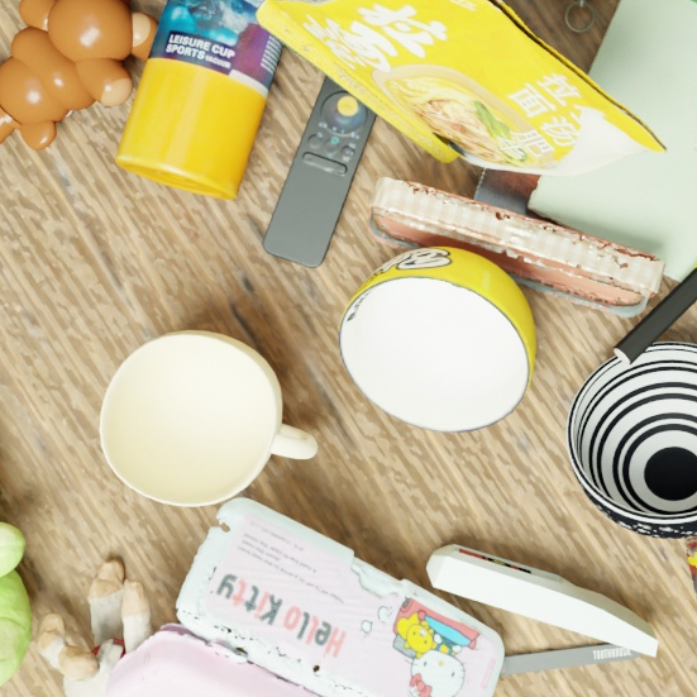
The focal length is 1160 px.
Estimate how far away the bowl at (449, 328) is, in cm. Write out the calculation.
Endpoints: (338, 339), (536, 339)
Real size ≈ 12.0 cm
Size in the image = 536 − 338 = 198 px
Distance = focal length × real size / size in the image = 1160 × 12.0 / 198 = 70.3 cm
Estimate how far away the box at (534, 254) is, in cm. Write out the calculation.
Endpoints: (370, 201), (658, 290)
Real size ≈ 18.7 cm
Size in the image = √((658 − 370)² + (290 − 201)²) = 301 px
Distance = focal length × real size / size in the image = 1160 × 18.7 / 301 = 72.1 cm
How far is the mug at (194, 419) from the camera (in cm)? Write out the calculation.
Endpoints: (106, 463), (278, 379)
Real size ≈ 11.3 cm
Size in the image = √((278 − 106)² + (463 − 379)²) = 191 px
Distance = focal length × real size / size in the image = 1160 × 11.3 / 191 = 68.6 cm
